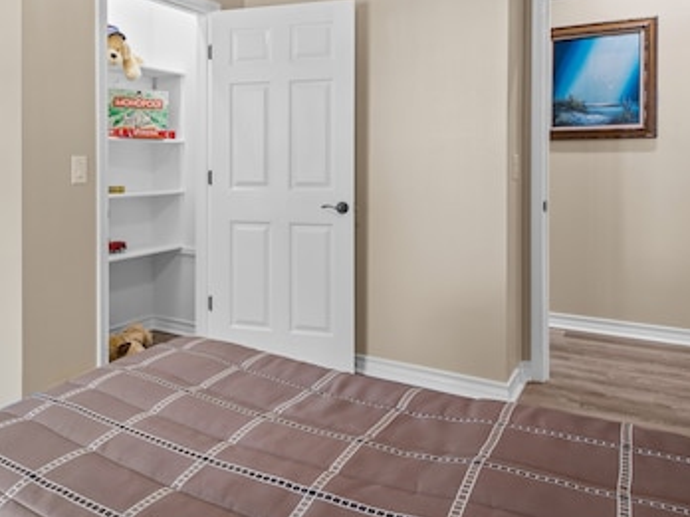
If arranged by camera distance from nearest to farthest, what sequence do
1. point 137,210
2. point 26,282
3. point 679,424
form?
point 26,282 < point 679,424 < point 137,210

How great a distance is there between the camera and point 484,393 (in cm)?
350

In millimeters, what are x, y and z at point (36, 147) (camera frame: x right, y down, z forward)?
(-1293, -467, 2536)

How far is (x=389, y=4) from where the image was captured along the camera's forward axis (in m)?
3.56

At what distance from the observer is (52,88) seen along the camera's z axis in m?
2.59

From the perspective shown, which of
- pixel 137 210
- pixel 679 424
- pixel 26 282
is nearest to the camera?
pixel 26 282

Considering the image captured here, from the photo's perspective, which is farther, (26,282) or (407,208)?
(407,208)

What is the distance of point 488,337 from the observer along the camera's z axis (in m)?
3.46

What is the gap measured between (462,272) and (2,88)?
93.8 inches

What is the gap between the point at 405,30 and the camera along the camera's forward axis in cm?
353

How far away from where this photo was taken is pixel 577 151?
5048mm

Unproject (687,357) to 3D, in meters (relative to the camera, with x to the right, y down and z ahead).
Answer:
(2.11, 0.62, 4.52)

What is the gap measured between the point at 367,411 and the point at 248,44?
8.73 ft

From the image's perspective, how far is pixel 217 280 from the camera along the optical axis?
3743mm

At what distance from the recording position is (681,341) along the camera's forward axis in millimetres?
4838

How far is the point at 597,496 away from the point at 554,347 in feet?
11.8

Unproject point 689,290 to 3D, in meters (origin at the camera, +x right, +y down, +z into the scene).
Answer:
(2.26, 0.21, 4.80)

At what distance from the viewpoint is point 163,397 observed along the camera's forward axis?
1.51m

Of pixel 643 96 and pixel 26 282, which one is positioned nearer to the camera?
pixel 26 282

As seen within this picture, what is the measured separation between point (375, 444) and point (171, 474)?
42cm

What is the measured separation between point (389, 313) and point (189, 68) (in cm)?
217

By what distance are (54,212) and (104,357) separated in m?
0.75
